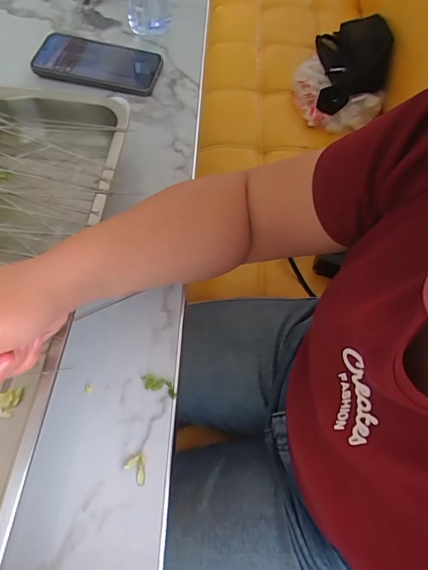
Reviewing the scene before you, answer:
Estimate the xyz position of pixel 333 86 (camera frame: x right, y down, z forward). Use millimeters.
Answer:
(272, -455, 908)

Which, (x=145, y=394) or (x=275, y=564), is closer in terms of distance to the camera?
(x=145, y=394)

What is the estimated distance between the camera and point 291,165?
378 mm

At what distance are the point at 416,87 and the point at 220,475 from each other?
0.887 metres

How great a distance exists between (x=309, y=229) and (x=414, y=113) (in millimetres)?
127

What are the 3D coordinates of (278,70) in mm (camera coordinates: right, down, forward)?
(181, -601, 1112)

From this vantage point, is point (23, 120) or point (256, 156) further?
point (256, 156)

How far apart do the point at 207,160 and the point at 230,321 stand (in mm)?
442

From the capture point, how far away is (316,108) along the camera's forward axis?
916 millimetres

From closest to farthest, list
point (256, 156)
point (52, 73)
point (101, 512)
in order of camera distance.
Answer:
point (101, 512) → point (52, 73) → point (256, 156)

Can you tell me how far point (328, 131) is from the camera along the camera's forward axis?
3.075 ft

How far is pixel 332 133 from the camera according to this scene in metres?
0.939

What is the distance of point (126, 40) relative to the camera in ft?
1.857

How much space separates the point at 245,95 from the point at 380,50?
12.67 inches

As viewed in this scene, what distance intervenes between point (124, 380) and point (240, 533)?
262 millimetres

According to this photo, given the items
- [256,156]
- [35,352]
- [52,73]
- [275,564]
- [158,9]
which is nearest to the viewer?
[35,352]

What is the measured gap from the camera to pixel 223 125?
1037 millimetres

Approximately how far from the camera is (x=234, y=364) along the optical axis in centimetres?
56.0

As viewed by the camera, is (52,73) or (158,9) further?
(158,9)

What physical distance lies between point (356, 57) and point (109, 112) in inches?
27.34

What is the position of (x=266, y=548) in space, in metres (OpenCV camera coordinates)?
(0.060, 0.304, 0.465)

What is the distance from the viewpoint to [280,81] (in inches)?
44.26

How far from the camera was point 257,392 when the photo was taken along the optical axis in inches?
21.65
